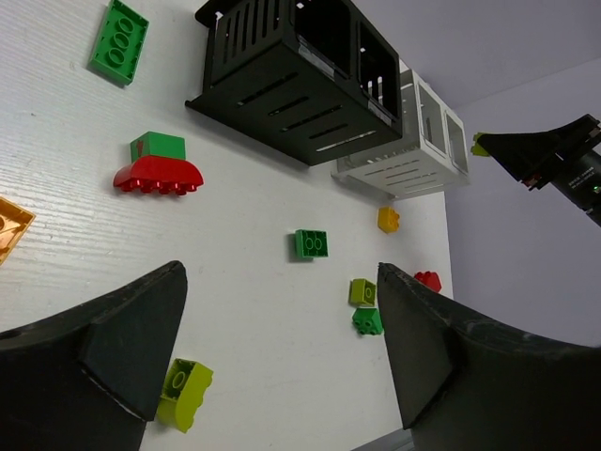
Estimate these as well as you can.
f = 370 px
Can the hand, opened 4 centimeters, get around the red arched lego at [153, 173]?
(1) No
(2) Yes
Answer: (2)
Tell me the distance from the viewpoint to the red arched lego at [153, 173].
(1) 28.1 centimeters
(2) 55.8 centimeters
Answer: (1)
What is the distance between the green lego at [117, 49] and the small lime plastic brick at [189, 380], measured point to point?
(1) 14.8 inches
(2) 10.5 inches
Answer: (2)
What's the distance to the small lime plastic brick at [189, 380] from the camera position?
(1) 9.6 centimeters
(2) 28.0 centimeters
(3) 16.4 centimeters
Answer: (2)
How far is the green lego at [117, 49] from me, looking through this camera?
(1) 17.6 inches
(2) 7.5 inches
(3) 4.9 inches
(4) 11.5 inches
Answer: (4)
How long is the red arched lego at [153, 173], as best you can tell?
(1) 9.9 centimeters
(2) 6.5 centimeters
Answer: (2)
